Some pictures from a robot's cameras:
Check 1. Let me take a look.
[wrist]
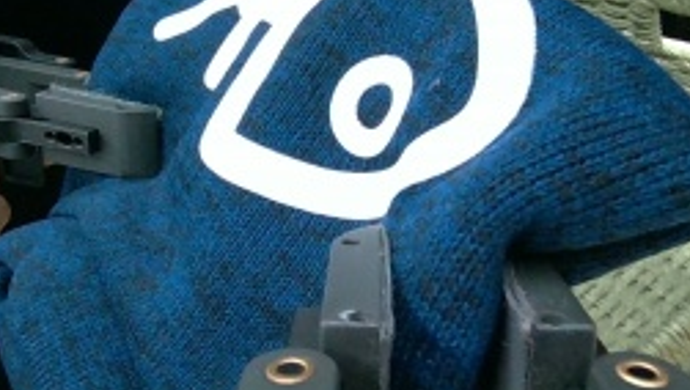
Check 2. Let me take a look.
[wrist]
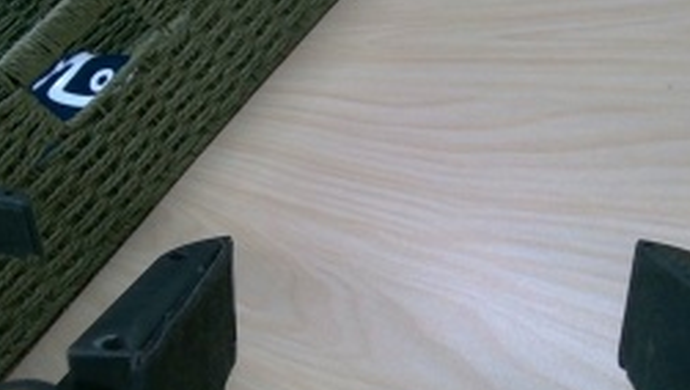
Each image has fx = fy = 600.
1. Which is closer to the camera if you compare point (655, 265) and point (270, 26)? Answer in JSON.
{"result": "point (655, 265)"}
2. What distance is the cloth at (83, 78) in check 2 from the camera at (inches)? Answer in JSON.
{"result_in": 18.1}
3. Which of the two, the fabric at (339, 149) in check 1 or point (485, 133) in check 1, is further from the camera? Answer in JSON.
{"result": "fabric at (339, 149) in check 1"}
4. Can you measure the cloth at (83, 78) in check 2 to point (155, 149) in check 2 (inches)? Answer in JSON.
{"result_in": 4.5}
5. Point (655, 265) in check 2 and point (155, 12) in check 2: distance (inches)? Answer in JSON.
{"result_in": 14.0}
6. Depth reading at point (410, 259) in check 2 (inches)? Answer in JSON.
{"result_in": 10.1}
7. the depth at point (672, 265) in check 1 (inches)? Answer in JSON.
{"result_in": 13.2}
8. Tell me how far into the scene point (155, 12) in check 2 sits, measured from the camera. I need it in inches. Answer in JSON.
{"result_in": 14.9}
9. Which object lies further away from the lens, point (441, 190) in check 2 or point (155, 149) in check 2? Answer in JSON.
{"result": "point (155, 149) in check 2"}
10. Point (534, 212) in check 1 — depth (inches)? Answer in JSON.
{"result_in": 3.3}
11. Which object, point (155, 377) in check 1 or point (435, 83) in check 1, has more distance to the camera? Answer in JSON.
{"result": "point (155, 377) in check 1"}
